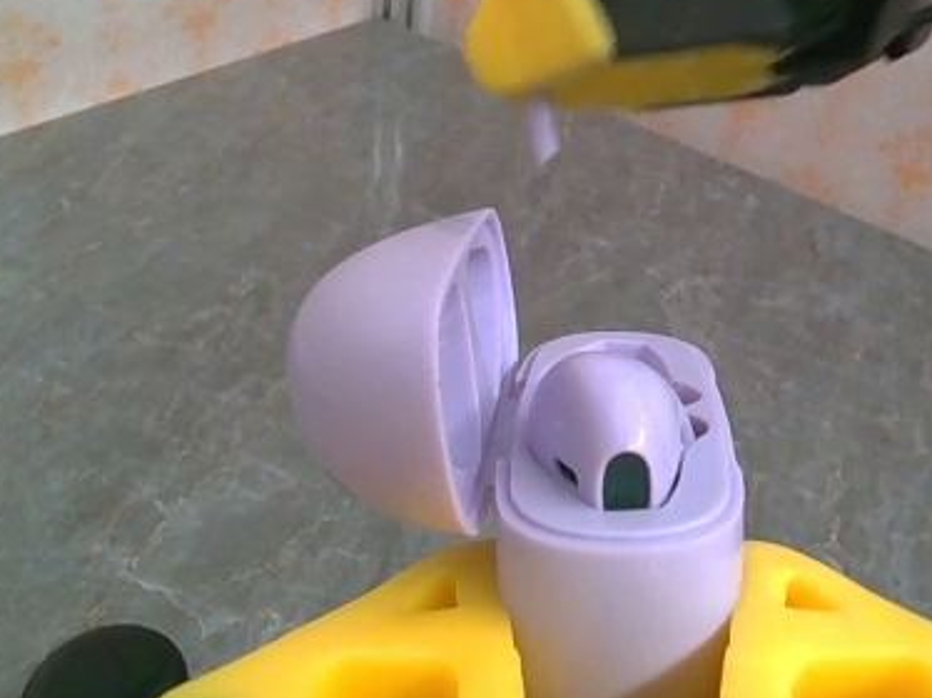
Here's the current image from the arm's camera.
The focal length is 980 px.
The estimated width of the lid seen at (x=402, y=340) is 0.8 inches.
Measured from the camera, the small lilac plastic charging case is 3.2 inches away.
